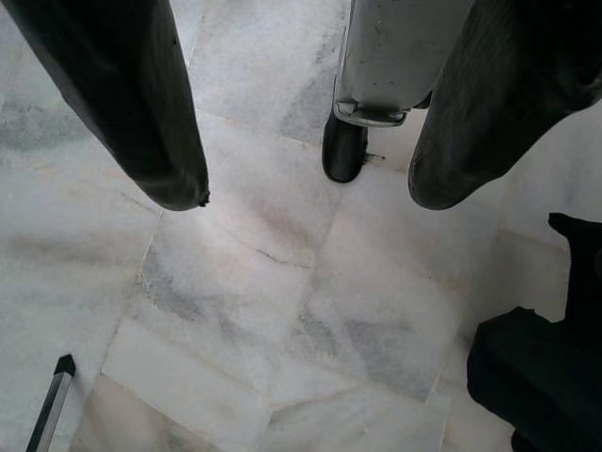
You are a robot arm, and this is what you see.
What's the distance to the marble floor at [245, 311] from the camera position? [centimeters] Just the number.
63.5
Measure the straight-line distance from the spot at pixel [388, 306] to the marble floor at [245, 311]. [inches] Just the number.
9.4
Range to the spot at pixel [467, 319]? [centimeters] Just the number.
62.1
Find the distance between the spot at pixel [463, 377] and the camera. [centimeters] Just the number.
62.7
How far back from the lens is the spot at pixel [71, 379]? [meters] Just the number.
0.635
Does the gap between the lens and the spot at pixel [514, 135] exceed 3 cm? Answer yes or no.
Yes.
